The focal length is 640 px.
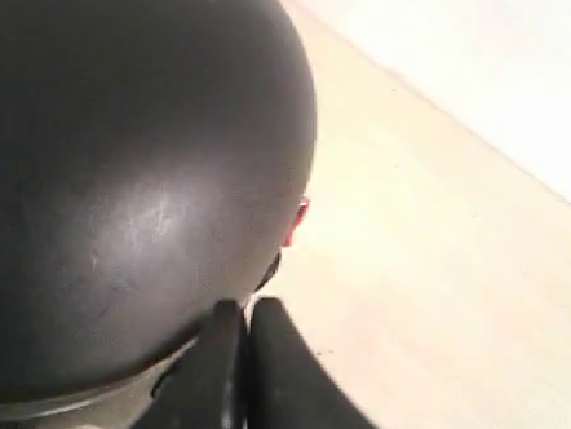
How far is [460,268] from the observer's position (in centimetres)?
63.3

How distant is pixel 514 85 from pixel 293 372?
58.4 centimetres

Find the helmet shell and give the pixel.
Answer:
(62, 138)

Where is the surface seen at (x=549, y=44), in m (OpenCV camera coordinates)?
(0.229, -0.148, 0.562)

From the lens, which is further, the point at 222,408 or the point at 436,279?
the point at 436,279

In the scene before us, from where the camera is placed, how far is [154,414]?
0.261 ft

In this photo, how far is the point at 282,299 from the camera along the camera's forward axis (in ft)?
1.905

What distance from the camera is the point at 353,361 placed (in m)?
0.572

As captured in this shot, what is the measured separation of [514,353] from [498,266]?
0.083 m

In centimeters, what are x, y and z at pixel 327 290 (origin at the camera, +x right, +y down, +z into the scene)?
(3.8, 6.9, 59.4)

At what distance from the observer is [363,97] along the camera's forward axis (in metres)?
0.695

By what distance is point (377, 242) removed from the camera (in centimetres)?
62.5

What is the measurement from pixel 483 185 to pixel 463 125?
69 millimetres

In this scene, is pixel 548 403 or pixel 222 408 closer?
pixel 222 408

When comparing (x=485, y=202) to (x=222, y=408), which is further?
(x=485, y=202)

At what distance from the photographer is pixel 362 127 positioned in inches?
26.70

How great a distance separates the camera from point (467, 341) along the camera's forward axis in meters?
0.602

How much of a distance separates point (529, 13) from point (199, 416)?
1.827 feet
